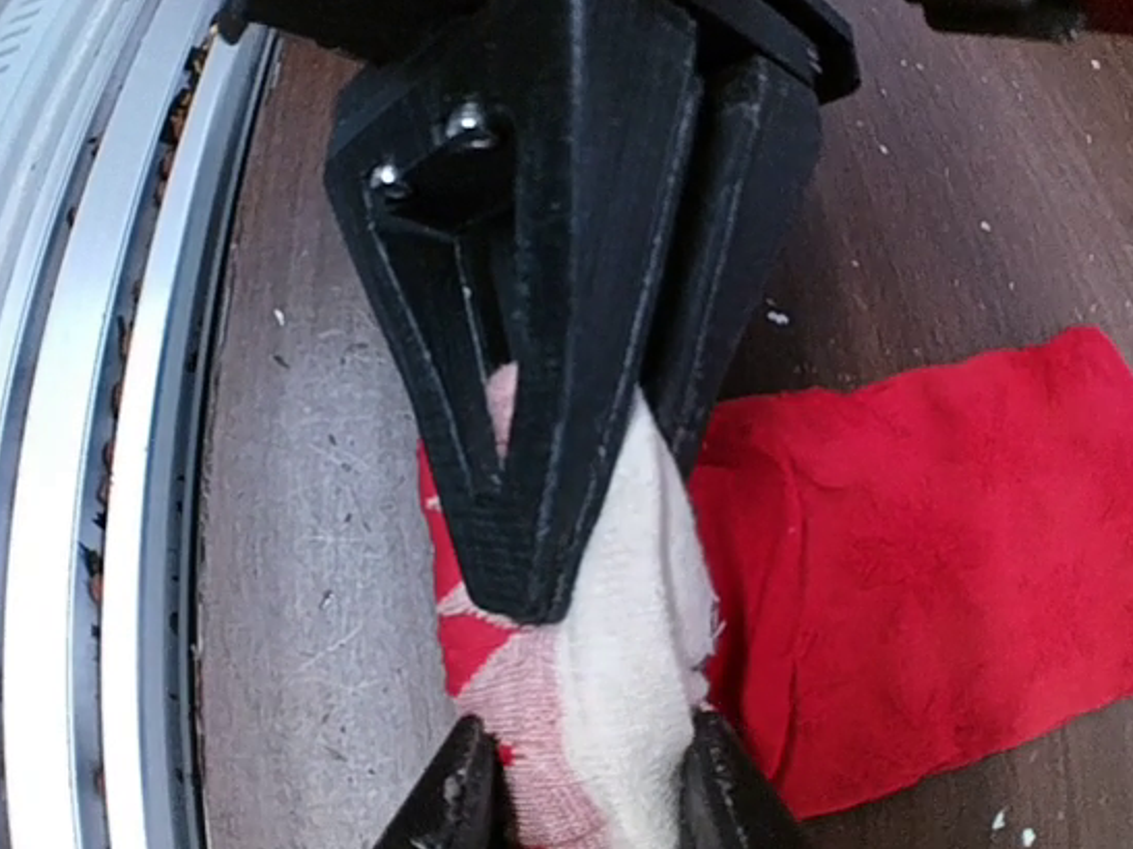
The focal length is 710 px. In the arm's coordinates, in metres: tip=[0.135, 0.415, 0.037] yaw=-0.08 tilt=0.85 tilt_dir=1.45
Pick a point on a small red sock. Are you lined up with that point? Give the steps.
Small red sock: pixel (953, 558)
Where the gripper would land, going straight down: (590, 746)
Gap right in the image: about 0.075 m
Gap up in the image: about 0.028 m
Image right, in the arm's axes = (cos(yaw), sin(yaw)) = (cos(-0.08), sin(-0.08)) = (0.997, -0.080)
Image up, in the arm's axes = (-sin(yaw), cos(yaw)) = (0.080, 0.997)
Move = gap right * image right + gap up * image up = 0.075 * (0.997, -0.080) + 0.028 * (0.080, 0.997) = (0.077, 0.022) m
Goal = tip + move = (0.135, 0.415) + (0.077, 0.022) = (0.212, 0.437) m
Length of the move = sqrt(0.077^2 + 0.022^2) = 0.080 m
Lined up (within 0.02 m)? 0.080 >= 0.02, so no
